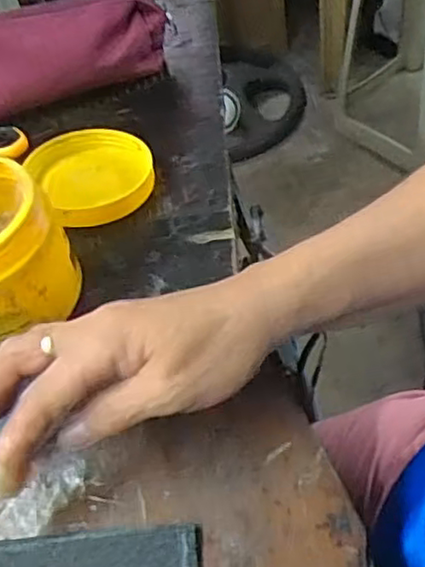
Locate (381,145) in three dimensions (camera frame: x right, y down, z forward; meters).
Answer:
(0.394, -0.320, 1.531)

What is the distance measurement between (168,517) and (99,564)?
0.119ft

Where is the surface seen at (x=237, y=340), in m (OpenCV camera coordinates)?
(0.012, 0.026, 0.296)

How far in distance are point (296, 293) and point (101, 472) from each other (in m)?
0.132

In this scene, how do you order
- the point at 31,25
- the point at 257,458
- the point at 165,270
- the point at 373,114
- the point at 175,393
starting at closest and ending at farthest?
the point at 175,393 → the point at 257,458 → the point at 165,270 → the point at 31,25 → the point at 373,114

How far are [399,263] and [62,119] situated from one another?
347 mm

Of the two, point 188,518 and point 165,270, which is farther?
point 165,270

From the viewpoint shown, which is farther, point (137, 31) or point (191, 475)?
point (137, 31)

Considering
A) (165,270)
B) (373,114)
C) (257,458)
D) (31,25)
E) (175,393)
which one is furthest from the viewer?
(373,114)

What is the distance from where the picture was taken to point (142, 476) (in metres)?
0.328

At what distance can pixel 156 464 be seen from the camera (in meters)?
0.331

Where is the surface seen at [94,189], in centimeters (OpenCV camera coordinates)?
(-8.6, -6.9, 49.9)

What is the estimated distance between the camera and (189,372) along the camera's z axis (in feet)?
0.954

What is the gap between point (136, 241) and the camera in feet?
1.507

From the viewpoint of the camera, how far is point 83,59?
55.7 centimetres

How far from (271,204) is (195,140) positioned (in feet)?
3.181

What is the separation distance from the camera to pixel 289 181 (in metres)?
1.502

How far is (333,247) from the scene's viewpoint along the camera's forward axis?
325 mm

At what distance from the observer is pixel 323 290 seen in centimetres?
31.4

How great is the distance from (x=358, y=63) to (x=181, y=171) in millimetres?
1440

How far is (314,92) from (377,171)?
1.203ft

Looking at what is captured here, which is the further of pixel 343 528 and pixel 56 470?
pixel 56 470

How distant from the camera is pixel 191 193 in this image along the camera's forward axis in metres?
0.479
